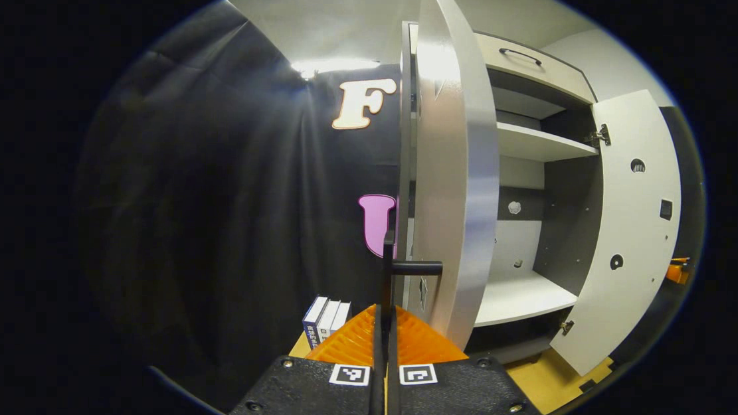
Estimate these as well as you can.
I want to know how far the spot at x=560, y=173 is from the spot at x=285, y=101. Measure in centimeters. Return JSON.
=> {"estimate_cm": 94.4}
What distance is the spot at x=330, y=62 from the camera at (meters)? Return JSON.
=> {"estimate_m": 0.753}
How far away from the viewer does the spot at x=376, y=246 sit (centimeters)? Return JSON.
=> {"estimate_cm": 73.9}
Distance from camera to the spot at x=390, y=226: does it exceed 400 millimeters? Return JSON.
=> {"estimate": true}
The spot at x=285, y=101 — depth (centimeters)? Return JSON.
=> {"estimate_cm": 66.0}
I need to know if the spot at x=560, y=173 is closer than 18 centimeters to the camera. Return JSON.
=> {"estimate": false}
